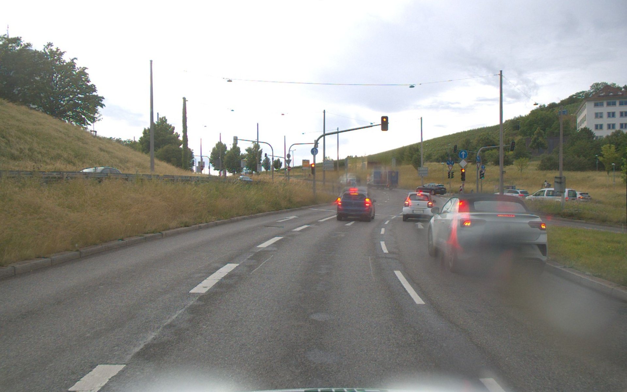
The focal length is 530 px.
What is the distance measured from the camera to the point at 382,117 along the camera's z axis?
39662 mm

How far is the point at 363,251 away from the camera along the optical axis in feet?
43.9

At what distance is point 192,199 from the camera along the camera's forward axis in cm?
2055

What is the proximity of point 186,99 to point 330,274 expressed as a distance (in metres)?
67.8

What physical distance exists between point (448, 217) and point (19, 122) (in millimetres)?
46163

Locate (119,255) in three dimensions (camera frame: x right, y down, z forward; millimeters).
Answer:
(-4323, 1293, 11428)

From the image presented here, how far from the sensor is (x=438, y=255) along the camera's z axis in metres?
12.8

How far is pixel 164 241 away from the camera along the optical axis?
14442 millimetres

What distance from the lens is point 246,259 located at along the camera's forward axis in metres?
11.4

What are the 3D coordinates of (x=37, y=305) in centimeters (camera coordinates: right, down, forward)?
(-359, 137, 673)

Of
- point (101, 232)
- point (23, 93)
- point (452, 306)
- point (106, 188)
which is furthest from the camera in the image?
point (23, 93)

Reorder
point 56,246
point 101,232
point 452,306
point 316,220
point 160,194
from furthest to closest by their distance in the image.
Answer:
point 316,220, point 160,194, point 101,232, point 56,246, point 452,306

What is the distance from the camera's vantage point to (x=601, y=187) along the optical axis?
64.7 m

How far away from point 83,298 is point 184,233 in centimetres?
968

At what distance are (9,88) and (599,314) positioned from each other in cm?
6665

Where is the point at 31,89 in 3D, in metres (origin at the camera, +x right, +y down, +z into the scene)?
(-32.85, -11.32, 60.42)

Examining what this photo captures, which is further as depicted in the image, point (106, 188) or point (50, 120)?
point (50, 120)

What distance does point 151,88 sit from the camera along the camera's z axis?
1938 inches

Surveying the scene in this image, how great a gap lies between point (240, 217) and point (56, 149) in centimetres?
2542

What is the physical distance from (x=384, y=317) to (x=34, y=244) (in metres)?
6.86

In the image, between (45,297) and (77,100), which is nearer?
(45,297)

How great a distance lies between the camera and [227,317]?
650cm

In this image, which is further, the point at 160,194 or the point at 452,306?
the point at 160,194
